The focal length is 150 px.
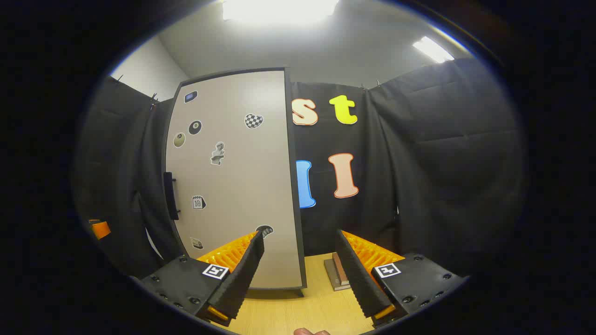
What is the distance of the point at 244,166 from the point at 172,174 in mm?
226

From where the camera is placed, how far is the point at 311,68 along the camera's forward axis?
101.7 cm

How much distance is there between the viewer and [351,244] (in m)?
0.107

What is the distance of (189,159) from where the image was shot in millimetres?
314

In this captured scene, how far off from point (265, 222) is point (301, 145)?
2.165 ft

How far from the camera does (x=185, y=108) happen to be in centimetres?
30.9

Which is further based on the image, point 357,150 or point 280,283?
point 357,150

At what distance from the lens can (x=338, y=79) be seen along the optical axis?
1004mm

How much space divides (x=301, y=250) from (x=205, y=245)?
0.918ft

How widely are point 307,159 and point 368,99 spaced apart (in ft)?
2.224

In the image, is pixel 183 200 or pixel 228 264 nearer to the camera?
pixel 228 264

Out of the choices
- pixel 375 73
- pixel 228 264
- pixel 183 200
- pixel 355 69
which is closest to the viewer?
pixel 228 264

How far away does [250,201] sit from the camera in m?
0.338

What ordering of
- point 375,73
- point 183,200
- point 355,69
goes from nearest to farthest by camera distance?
point 183,200, point 375,73, point 355,69

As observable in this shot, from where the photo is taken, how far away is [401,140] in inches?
25.50

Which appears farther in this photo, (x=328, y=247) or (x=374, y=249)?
(x=328, y=247)

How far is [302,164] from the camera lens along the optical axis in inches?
35.85

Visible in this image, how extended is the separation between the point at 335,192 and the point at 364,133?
49.3cm

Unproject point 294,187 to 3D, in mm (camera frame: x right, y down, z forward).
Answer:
(-11, 45, 348)

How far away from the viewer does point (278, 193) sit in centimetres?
34.6

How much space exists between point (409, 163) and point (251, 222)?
757 mm

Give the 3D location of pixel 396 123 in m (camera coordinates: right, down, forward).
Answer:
(0.553, -0.307, 0.661)

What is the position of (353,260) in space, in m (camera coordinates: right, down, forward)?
(0.040, 0.074, 0.085)
